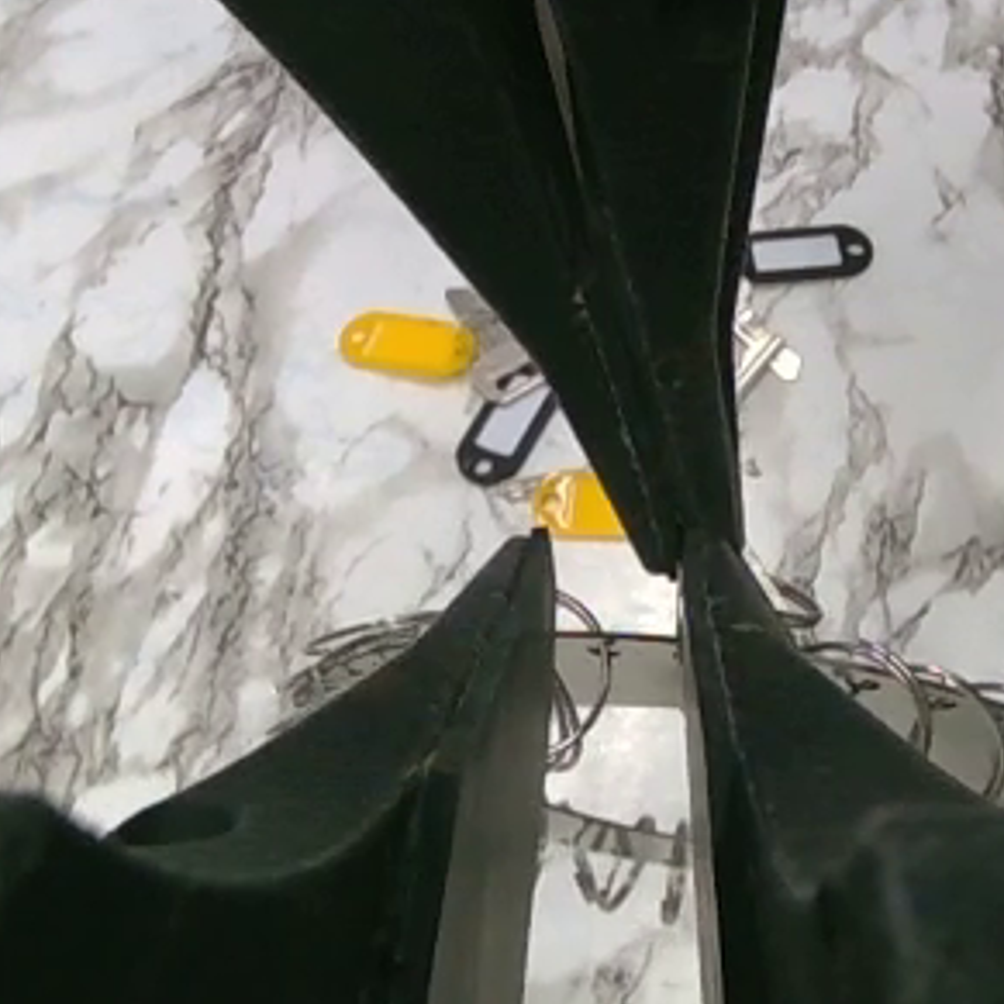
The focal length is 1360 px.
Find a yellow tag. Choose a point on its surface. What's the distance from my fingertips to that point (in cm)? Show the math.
Where the fingertips would meet: pixel (617, 577), depth ≈ 14.9 cm
Yellow tag: pixel (415, 346), depth ≈ 45.3 cm
Forward = object depth - fingertip depth = 45.3 - 14.9 = 30.4 cm
Right of the fingertips ≈ -8.0 cm
Down from the fingertips ≈ -3.9 cm
Distance = √(forward² + right² + down²) = √(30.4² + (-8.0)² + (-3.9)²) = 31.7 cm
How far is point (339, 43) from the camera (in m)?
0.10
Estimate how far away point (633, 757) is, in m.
0.38
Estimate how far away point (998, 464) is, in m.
0.42
